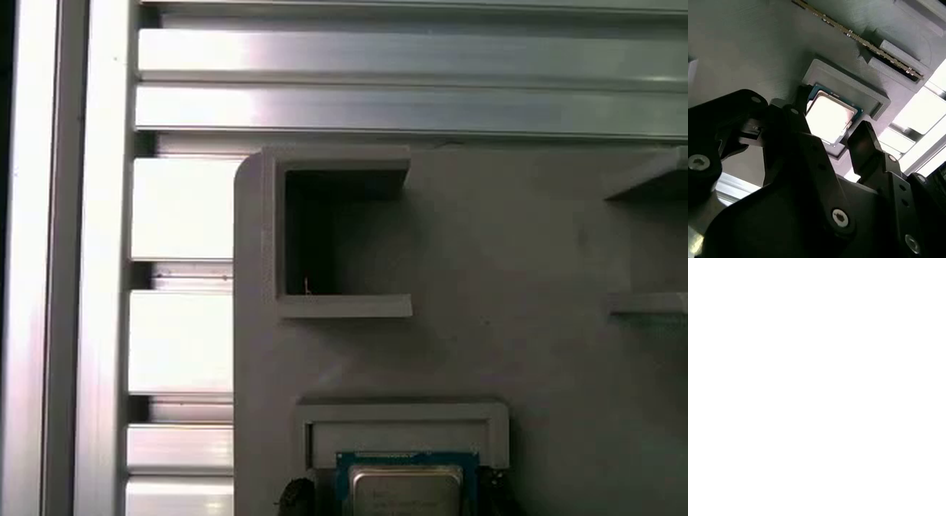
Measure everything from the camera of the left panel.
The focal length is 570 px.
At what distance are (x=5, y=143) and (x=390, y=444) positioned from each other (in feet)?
3.698

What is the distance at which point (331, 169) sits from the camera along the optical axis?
131mm

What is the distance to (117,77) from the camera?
178mm

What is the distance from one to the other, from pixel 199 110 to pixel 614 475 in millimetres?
164

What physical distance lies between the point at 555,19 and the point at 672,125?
0.049 m

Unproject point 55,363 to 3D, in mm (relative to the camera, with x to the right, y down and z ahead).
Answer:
(-86, 32, 172)

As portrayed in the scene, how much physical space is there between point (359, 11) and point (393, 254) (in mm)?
77

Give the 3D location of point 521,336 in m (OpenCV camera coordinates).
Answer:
(0.051, 0.023, 0.162)

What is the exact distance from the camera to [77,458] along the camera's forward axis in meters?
0.170

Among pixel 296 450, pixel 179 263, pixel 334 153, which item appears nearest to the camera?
pixel 334 153

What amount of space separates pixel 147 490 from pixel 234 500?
0.029m

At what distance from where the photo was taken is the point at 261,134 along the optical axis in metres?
0.177

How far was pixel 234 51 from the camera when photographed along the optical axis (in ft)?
0.585

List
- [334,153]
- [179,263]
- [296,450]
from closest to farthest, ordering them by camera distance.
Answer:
1. [334,153]
2. [296,450]
3. [179,263]

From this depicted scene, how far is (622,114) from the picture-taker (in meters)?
0.174

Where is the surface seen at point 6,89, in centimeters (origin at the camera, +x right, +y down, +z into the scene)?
(-61.1, -30.4, 105.7)

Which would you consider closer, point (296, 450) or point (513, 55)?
point (296, 450)

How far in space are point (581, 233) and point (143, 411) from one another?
141 millimetres

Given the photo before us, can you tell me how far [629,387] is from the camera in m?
0.160

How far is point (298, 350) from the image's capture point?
0.535 feet

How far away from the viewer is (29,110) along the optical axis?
177 millimetres

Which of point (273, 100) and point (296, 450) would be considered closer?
point (296, 450)

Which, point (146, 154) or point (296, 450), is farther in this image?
point (146, 154)
